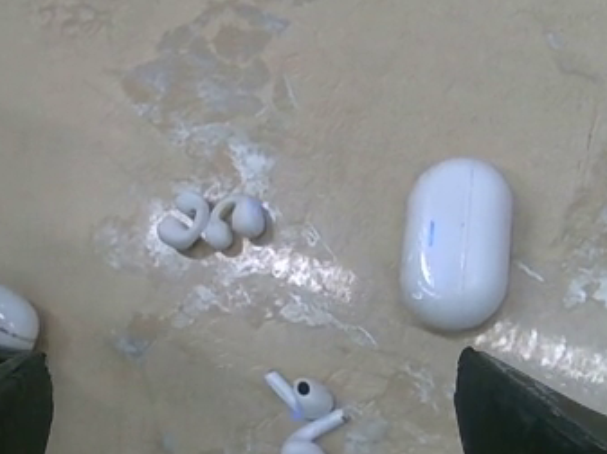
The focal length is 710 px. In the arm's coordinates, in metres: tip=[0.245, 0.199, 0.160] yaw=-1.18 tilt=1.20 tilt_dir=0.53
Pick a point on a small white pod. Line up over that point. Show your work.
Small white pod: pixel (456, 233)
Spot straight below the gripper: (386, 429)
Gap right in the image ≈ 0.035 m
Gap up in the image ≈ 0.068 m
Image right, in the arm's axes = (cos(yaw), sin(yaw)) = (cos(-1.18), sin(-1.18)) = (0.381, -0.925)
Image up, in the arm's axes = (-sin(yaw), cos(yaw)) = (0.925, 0.381)
Move = gap right × image right + gap up × image up = 0.035 × (0.381, -0.925) + 0.068 × (0.925, 0.381) = (0.076, -0.006) m
Goal = tip + move = (0.245, 0.199) + (0.076, -0.006) = (0.321, 0.193) m
Length of the move = √(0.076² + (-0.006)²) = 0.076 m
Lined up already (within 0.02 m)? 0.076 ≥ 0.02, so no
